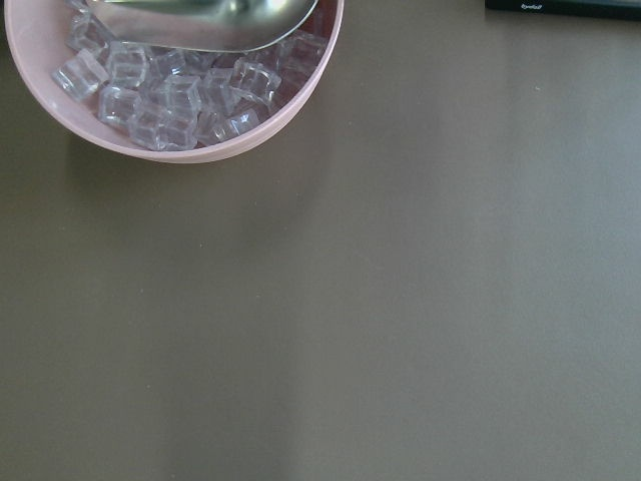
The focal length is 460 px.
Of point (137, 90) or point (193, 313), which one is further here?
point (193, 313)

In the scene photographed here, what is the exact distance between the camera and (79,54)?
11.86 inches

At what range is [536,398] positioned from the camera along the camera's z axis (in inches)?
13.19

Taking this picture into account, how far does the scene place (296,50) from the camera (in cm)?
29.7

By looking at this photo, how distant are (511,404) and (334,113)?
9.98 inches

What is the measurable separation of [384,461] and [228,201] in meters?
0.221

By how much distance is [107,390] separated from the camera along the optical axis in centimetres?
33.7

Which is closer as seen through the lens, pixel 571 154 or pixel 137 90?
pixel 137 90

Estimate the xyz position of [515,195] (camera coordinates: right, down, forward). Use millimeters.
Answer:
(147, -33, 353)

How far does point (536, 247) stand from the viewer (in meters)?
0.348

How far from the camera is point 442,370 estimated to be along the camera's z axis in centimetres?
33.8

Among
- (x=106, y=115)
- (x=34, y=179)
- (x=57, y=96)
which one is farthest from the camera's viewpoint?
(x=34, y=179)

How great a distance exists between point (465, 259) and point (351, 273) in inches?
3.40

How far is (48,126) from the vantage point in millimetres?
360

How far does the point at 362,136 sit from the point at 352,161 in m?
0.021

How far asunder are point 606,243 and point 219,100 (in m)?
0.299

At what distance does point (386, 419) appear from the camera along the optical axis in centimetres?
33.4

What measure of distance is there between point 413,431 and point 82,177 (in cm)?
31.1

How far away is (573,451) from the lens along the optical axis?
0.330 metres

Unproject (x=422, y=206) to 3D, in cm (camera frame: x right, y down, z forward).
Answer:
(7.6, -2.4, 35.2)

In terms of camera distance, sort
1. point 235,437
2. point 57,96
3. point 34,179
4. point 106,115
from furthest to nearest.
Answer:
point 34,179 > point 235,437 > point 106,115 > point 57,96

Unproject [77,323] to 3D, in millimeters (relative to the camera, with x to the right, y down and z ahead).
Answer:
(-181, 62, 342)

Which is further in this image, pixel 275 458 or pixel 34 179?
pixel 34 179
